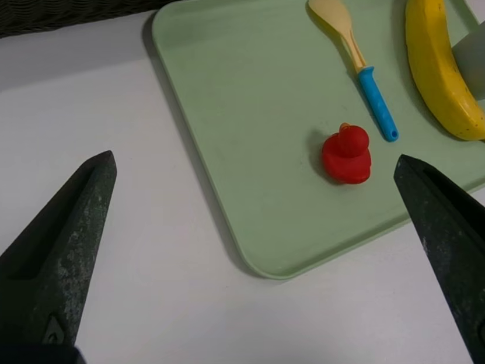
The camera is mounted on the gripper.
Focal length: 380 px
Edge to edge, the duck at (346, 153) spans 4.3 cm.
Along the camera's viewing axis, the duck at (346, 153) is 32.4 cm out.
